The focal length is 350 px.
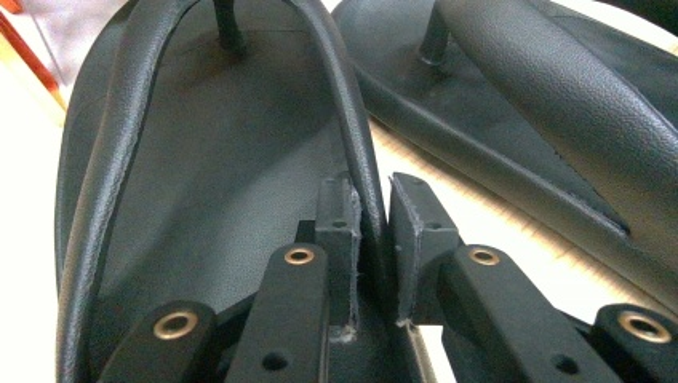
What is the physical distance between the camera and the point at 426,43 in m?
0.18

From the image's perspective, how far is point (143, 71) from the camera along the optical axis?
0.08 metres

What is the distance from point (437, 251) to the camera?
77 millimetres

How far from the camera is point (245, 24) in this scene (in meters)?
0.19

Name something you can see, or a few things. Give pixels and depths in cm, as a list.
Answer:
- thin inner strap (352, 150): 9.7 cm

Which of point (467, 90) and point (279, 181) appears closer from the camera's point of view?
point (279, 181)

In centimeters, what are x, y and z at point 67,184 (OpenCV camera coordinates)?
(-9.7, -0.3, 12.3)

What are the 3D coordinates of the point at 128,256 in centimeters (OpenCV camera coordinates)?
(-6.7, 2.0, 10.9)

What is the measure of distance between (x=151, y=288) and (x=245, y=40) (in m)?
0.14

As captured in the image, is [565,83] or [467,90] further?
[467,90]

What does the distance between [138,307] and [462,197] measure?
129 mm

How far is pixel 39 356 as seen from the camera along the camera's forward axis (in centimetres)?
12.6

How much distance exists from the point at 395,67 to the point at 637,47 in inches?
5.62

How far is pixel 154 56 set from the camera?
0.08 m

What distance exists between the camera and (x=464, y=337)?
67mm

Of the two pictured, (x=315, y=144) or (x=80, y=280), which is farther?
(x=315, y=144)

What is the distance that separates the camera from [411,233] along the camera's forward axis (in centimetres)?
7.9

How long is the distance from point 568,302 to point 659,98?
0.13m
